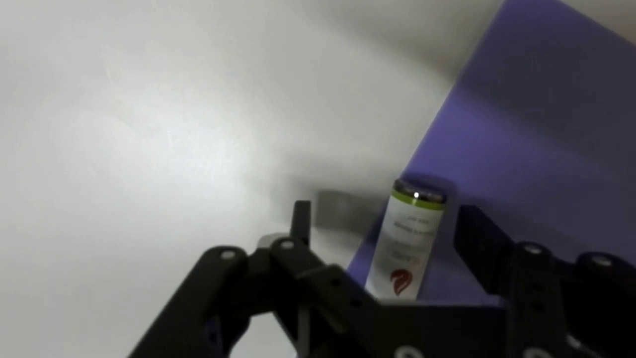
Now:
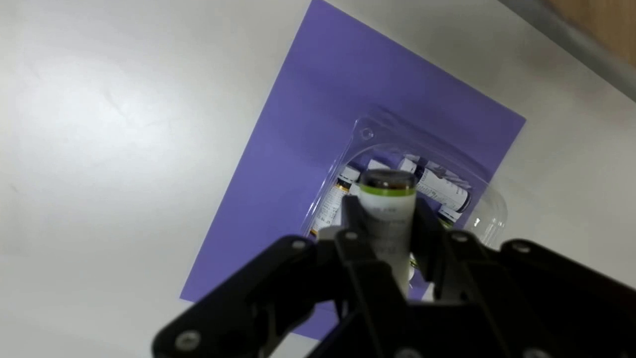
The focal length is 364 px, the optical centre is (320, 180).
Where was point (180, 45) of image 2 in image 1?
[233, 87]
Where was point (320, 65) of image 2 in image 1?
[505, 126]
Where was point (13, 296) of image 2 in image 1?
out of view
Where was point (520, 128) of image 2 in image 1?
out of view
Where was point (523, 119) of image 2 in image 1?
out of view
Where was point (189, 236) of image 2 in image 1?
out of view
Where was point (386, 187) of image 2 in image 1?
moved
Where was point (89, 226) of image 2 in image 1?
out of view
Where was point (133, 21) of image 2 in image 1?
[151, 43]
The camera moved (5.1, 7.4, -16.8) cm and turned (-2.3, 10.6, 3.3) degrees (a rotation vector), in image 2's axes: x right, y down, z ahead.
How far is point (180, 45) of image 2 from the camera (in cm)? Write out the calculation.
In image 1: (233, 87)
Lens distortion: small
Corrected for the turn = (233, 87) rotated by (2.3, -10.6, -3.3) degrees = (150, 72)
Disparity in x = 150 - 180 = -30 px
Pixels from centre = 150 - 320 = -170 px
Depth = (focal length * move right - pixels from centre * move ahead) / disparity = (364 * 5.1 - (-170) * (-16.8)) / (-30) = (1856.4 - 2856) / (-30) = -999.6 / (-30) = 33.3 cm
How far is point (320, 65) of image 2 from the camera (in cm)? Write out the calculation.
In image 1: (505, 126)
Lens distortion: small
Corrected for the turn = (505, 126) rotated by (2.3, -10.6, -3.3) degrees = (424, 107)
Disparity in x = 424 - 320 = 104 px
Pixels from centre = 424 - 320 = 104 px
Depth = (focal length * move right - pixels from centre * move ahead) / disparity = (364 * 5.1 - 104 * (-16.8)) / 104 = (1856.4 - (-1747.2)) / 104 = 3603.6 / 104 = 34.6 cm
